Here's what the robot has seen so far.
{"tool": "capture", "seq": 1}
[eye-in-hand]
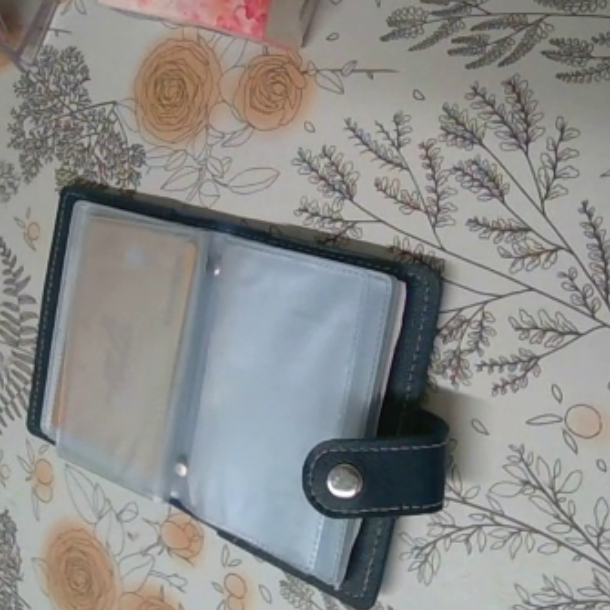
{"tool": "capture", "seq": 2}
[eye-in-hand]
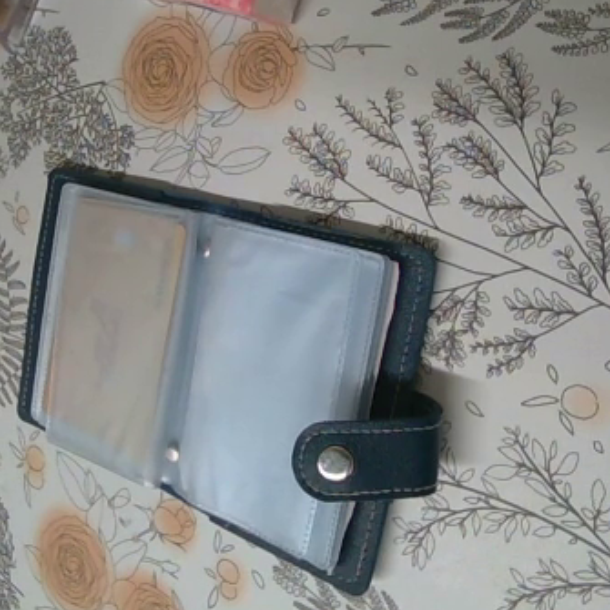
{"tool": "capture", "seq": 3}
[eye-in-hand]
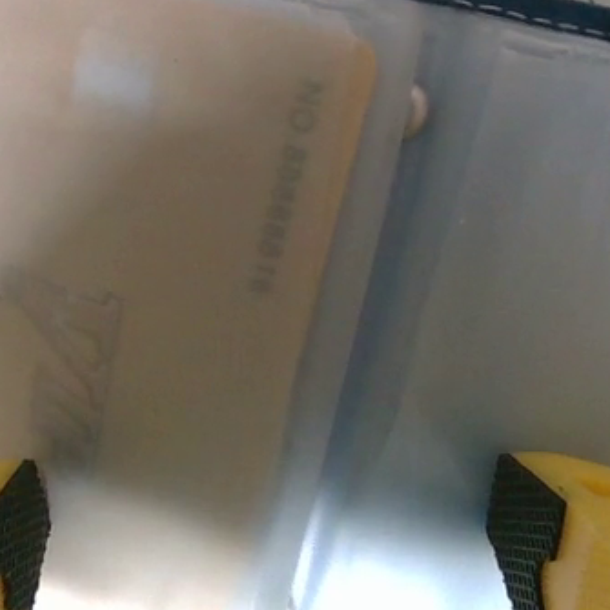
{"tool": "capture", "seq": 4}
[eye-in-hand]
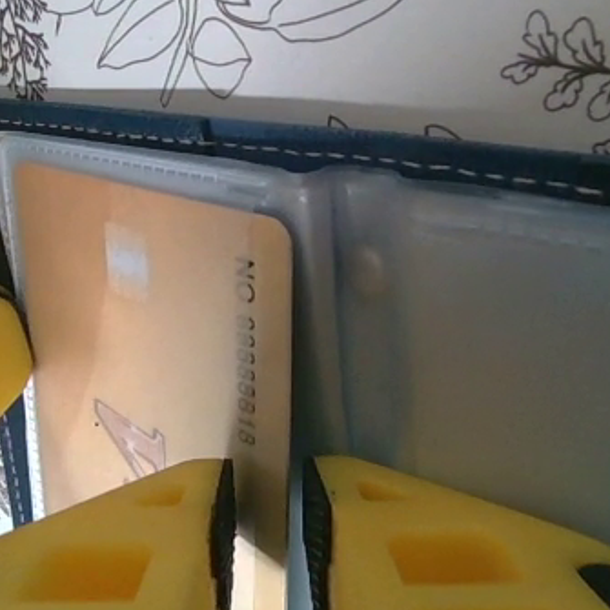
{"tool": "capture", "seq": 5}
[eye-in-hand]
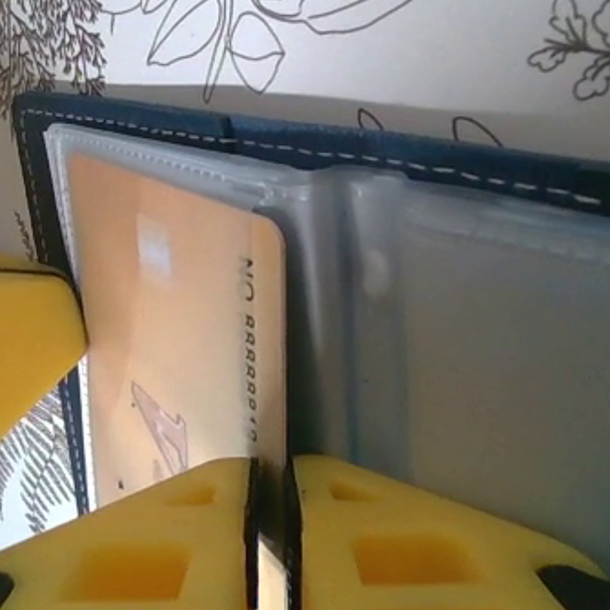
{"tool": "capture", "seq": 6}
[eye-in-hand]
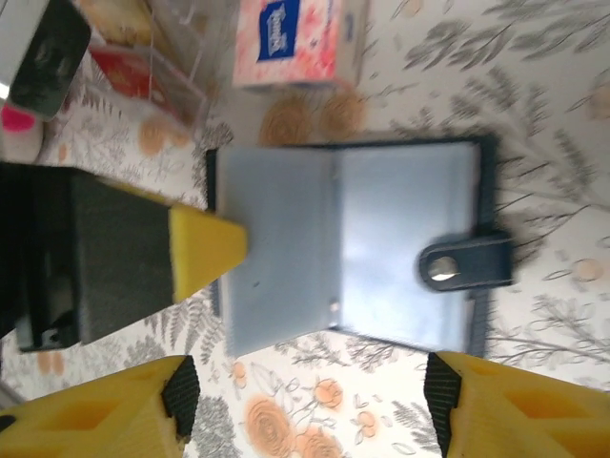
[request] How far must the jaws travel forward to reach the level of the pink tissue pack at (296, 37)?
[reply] 151mm
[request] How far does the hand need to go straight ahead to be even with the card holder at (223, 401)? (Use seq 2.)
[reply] 113mm
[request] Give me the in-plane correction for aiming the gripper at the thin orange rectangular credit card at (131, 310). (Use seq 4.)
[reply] 20mm to the left, then 15mm up
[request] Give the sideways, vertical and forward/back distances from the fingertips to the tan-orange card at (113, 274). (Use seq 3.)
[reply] 19mm to the left, then 30mm up, then 4mm forward
